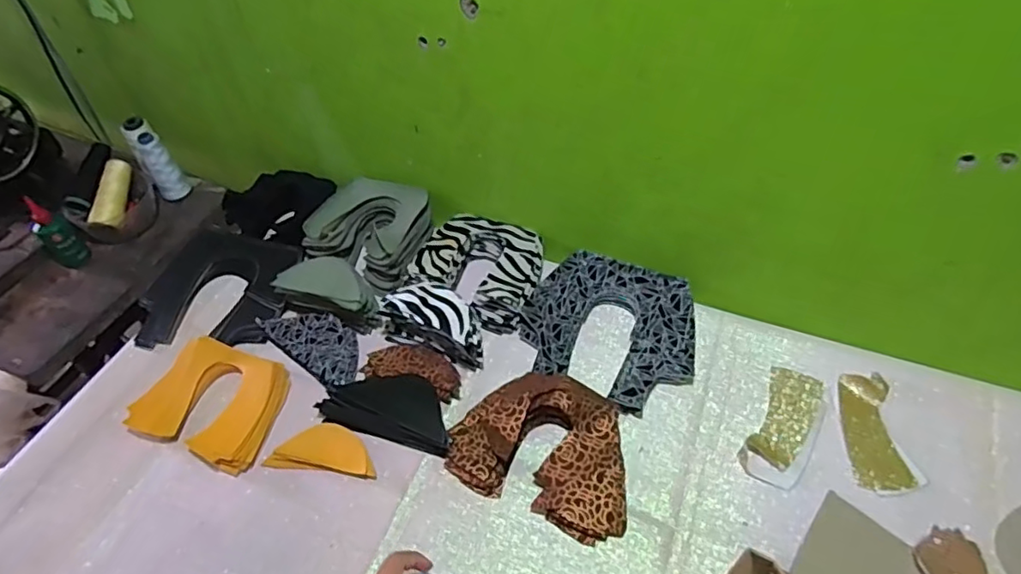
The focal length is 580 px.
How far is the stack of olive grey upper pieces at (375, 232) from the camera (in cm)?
80.6
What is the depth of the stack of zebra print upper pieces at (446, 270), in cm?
75.9
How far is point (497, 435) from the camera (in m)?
0.580
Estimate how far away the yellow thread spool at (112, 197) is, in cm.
87.8
